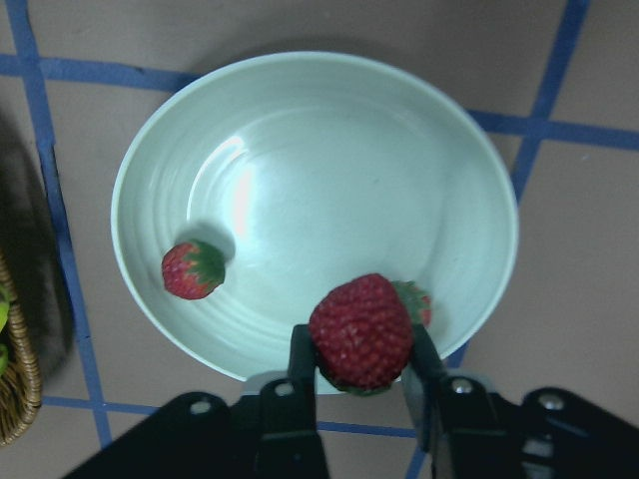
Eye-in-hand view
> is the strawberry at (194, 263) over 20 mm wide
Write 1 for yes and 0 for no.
1
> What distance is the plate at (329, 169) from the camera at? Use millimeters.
about 230 mm
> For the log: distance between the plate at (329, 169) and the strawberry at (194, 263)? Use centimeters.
about 8.2 cm
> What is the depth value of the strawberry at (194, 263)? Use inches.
about 9.2 in
